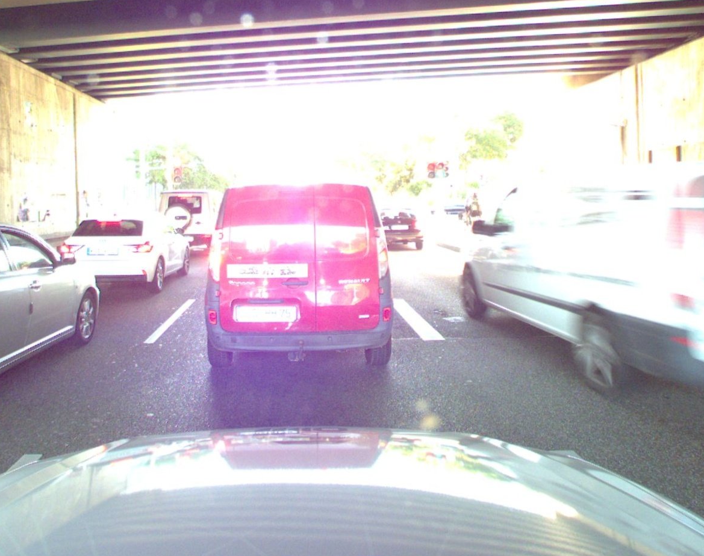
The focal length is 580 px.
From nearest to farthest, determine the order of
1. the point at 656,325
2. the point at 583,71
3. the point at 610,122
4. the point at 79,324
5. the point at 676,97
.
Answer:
the point at 656,325 → the point at 79,324 → the point at 676,97 → the point at 610,122 → the point at 583,71

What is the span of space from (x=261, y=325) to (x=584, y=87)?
15681 millimetres

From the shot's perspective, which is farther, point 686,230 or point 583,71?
point 583,71

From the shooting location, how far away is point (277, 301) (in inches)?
206

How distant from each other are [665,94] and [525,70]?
5059 mm

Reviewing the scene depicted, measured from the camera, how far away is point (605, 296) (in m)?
4.89

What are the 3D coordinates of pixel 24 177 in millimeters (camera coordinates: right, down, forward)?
(-7651, -2290, 12677)

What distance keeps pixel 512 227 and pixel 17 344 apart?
545cm

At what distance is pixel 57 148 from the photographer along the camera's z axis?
1438 cm

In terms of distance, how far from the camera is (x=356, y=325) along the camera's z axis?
5.34 m

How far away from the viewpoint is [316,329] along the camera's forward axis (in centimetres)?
523

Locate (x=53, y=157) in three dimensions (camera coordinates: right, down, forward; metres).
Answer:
(-7.81, -3.07, 14.17)

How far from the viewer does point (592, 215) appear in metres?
5.17

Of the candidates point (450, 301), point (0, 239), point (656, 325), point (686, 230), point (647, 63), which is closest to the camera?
point (686, 230)

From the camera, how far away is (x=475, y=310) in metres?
7.96

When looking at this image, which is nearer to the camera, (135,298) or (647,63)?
(135,298)

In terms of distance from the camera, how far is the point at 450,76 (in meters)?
18.2

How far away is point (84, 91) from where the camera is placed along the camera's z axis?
17.7 m

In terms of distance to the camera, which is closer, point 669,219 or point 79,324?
point 669,219

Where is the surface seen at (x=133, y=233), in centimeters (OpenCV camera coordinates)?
(-378, -75, 966)

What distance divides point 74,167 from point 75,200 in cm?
95

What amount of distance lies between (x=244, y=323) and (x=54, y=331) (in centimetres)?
195

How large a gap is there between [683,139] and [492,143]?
196 ft
